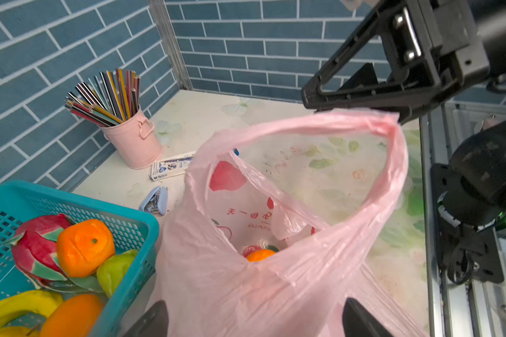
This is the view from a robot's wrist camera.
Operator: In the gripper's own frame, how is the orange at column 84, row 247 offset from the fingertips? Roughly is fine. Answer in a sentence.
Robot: In gripper coordinates, the offset from the fingertips to the orange at column 84, row 247 is 238 mm left, 126 mm down and 180 mm forward.
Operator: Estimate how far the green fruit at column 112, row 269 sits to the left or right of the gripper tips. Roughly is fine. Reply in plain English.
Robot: Roughly 193 mm left for the green fruit at column 112, row 269.
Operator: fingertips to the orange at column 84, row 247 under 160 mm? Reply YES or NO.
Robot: NO
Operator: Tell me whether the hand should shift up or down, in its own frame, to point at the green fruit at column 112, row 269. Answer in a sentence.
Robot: To aim directly at the green fruit at column 112, row 269, the end effector must shift, in its own frame, down.
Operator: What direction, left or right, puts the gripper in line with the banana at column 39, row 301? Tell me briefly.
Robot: Going by the photo, left.
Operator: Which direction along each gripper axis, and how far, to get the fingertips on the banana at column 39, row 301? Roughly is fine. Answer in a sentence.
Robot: In the gripper frame, the offset from the fingertips to the banana at column 39, row 301 is 319 mm left, 205 mm down and 158 mm forward.
